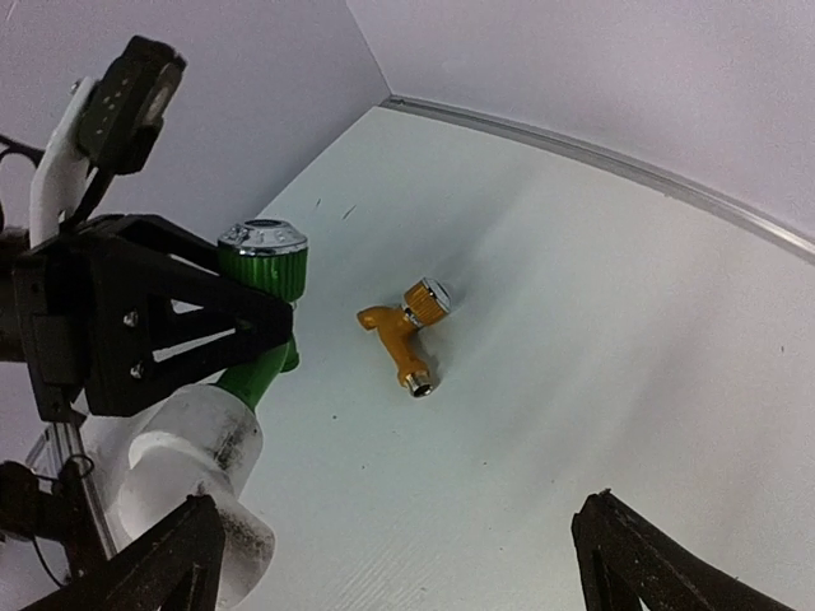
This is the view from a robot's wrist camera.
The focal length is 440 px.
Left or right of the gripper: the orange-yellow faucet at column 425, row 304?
Right

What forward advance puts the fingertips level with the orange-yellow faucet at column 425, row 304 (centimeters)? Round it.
About 28 cm

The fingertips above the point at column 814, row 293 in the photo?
No

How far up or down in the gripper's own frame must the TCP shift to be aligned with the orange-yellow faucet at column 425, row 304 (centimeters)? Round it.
Down: 8 cm

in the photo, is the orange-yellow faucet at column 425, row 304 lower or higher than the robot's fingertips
Higher

